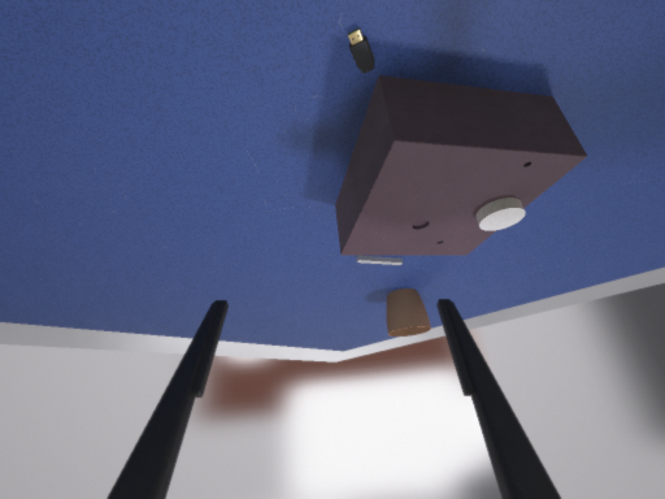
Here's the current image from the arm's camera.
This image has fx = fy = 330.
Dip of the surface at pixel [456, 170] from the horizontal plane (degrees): 0
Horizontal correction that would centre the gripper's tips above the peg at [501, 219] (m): 0.20
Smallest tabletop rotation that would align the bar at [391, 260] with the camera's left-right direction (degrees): 19
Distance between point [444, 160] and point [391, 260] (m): 0.30
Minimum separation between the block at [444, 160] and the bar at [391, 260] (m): 0.13
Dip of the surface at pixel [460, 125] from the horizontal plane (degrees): 90
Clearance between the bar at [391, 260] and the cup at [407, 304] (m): 0.14
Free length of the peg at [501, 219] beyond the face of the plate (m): 0.01
